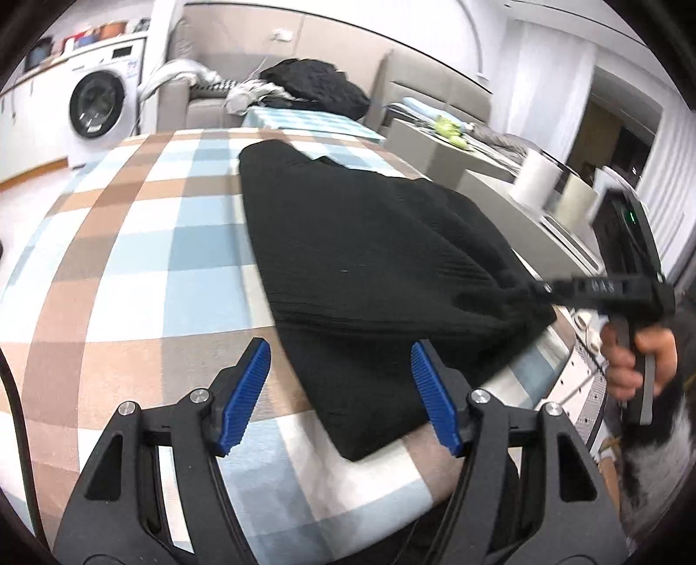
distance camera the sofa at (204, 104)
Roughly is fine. 54 in
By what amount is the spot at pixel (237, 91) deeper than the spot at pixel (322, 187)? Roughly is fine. 40 in
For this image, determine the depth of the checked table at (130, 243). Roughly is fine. 9 in
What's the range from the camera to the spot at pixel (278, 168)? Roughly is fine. 15 in
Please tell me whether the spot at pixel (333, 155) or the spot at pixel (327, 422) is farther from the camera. The spot at pixel (333, 155)
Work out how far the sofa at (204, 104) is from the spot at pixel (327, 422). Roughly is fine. 77 in
